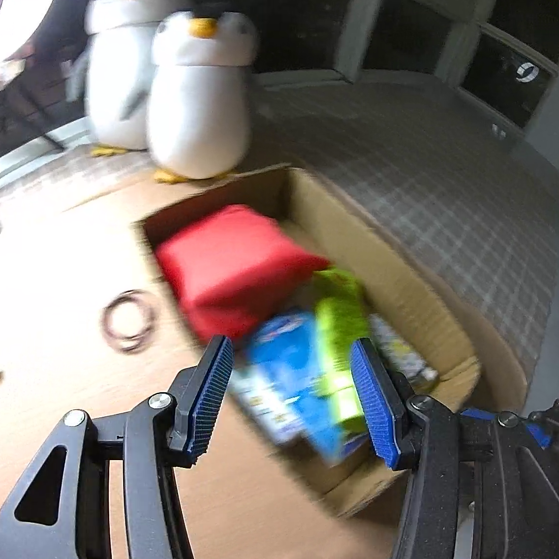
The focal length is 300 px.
- Is the 6.3 cm opening of the gripper wide enough for the red pouch? Return a boolean.
= False
- Which way, closer to the camera or farther from it, must the red pouch be carried to arrive at the cardboard box at (310, 214)?
= farther
